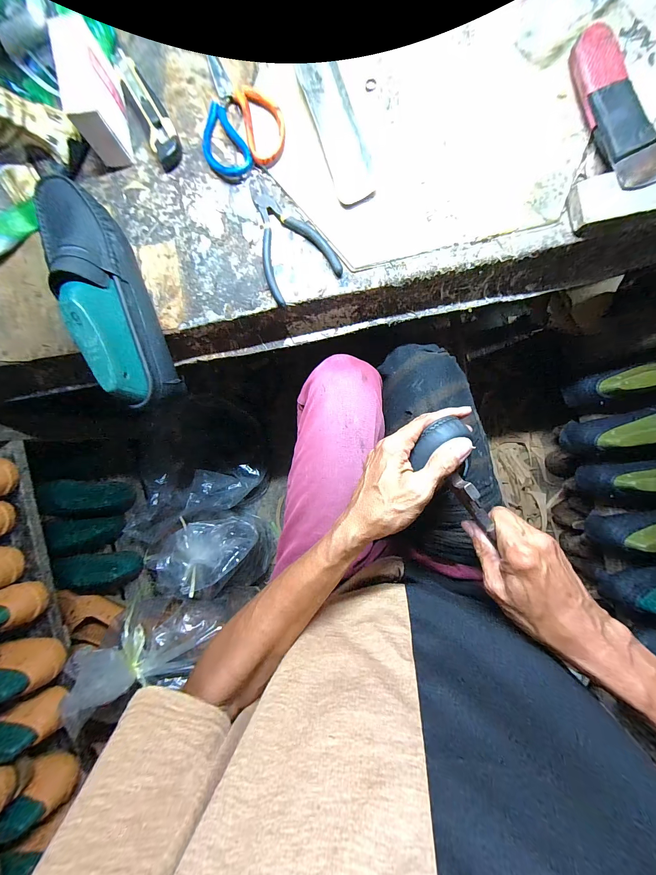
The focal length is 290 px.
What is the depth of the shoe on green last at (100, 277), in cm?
34.7
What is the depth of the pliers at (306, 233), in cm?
36.7
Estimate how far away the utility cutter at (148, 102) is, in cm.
37.2
